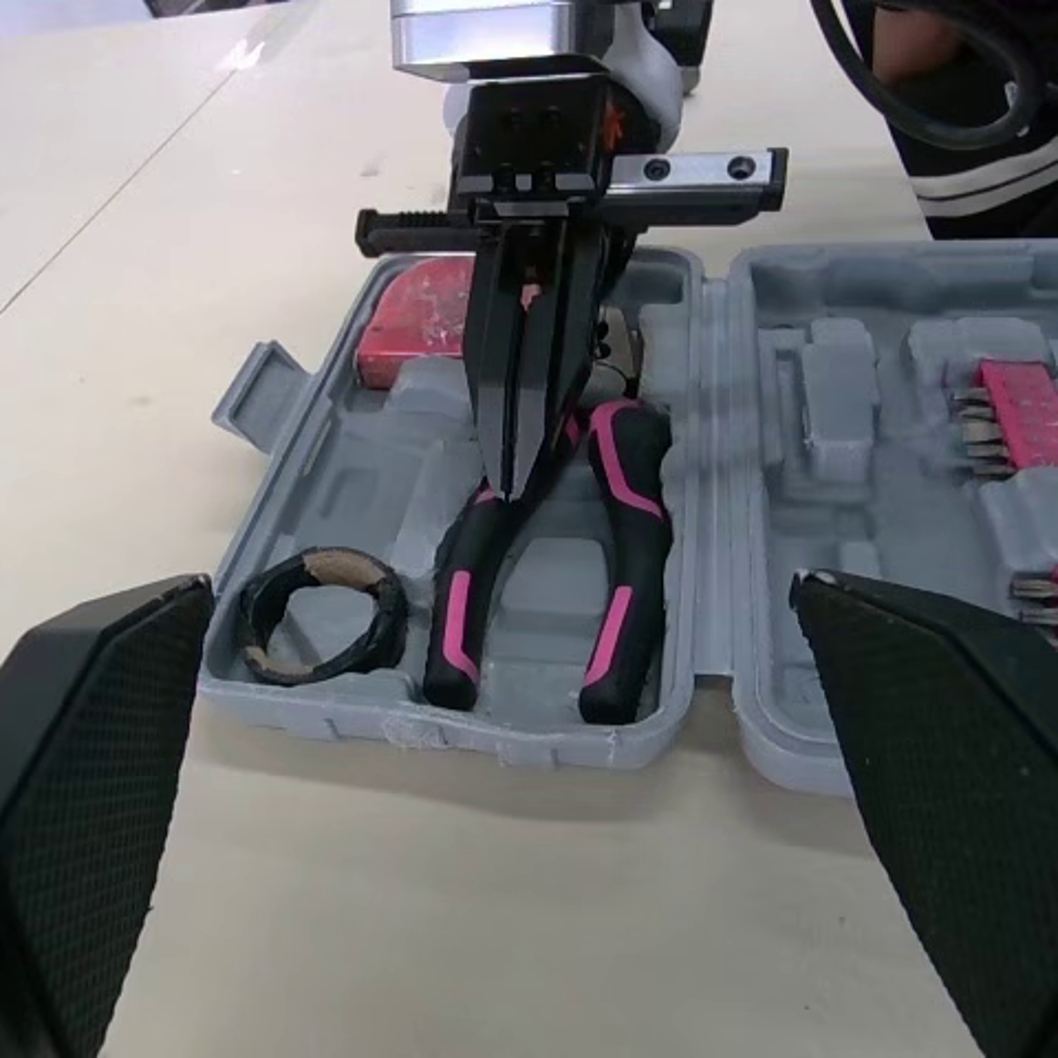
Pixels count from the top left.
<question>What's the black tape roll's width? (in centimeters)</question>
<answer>Around 4.2 centimeters.</answer>
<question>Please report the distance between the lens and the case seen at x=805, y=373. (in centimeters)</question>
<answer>Around 24.3 centimeters.</answer>
